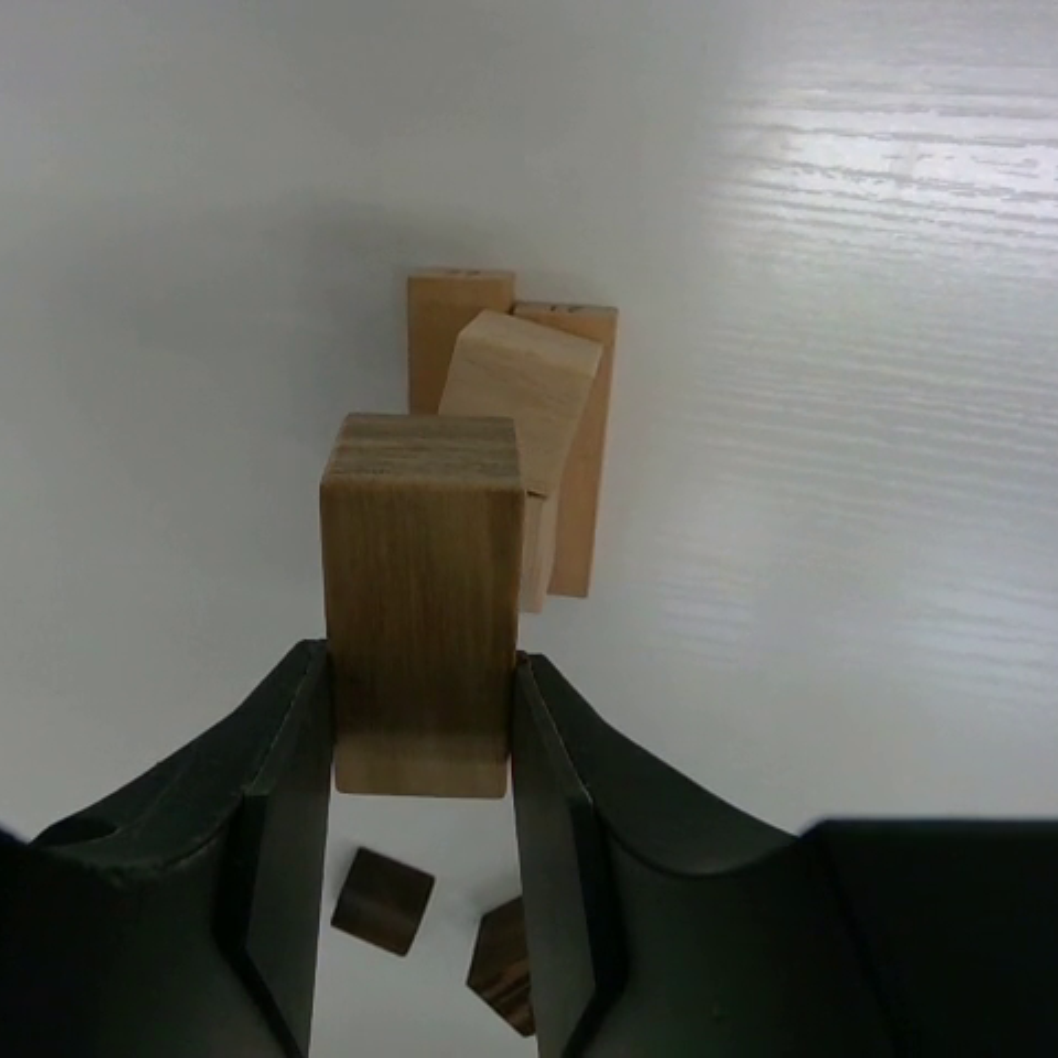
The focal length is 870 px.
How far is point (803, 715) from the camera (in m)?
0.25
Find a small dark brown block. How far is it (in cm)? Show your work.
Pixel: (386, 893)
Endpoints: (343, 886), (422, 918)
Size in the image = sqrt((422 - 343)^2 + (918 - 886)^2) = 85 px
True size ≈ 3.0 cm
Distance from the camera = focal length * true size / size in the image = 870 * 3.0 / 85 = 30.7 cm
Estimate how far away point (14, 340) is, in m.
0.26
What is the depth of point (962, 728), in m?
0.24
